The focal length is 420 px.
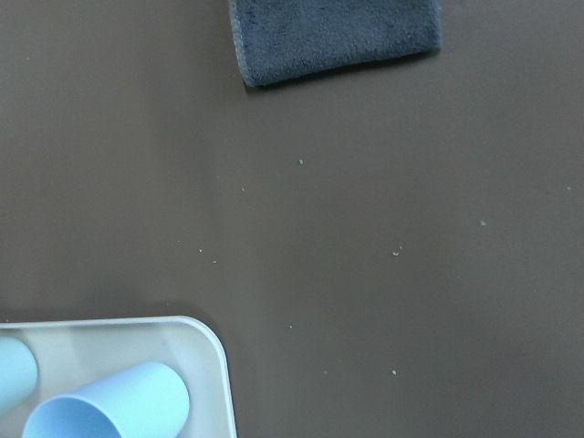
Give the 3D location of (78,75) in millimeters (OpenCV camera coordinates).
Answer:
(-160, -107, 315)

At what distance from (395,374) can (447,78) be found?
188 mm

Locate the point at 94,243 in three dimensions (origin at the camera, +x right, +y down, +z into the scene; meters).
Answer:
(-0.153, 0.020, 0.325)

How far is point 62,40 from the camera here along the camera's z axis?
31.6 cm

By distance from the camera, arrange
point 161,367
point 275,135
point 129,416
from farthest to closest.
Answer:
point 161,367 → point 275,135 → point 129,416

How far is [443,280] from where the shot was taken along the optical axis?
26.1 cm

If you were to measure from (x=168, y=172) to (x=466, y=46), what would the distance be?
210 mm

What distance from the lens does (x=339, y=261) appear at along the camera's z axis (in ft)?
0.91

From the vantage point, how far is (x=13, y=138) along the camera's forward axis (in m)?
0.34

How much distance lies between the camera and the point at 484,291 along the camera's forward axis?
255mm

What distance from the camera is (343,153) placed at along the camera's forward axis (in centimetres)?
27.0

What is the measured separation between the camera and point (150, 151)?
30.6 centimetres

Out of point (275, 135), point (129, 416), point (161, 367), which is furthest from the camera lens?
point (161, 367)

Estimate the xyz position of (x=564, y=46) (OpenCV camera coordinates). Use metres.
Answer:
(0.150, -0.095, 0.233)

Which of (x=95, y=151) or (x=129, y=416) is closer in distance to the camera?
(x=129, y=416)

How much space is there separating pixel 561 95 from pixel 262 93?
0.581ft

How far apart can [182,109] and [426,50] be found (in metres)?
0.16

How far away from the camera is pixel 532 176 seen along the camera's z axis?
24.3 centimetres

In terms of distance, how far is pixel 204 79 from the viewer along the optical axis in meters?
0.29

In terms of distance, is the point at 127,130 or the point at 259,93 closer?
the point at 259,93

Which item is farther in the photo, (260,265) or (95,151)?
(95,151)

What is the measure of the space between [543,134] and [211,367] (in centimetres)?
26.4

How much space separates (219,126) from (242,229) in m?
0.07
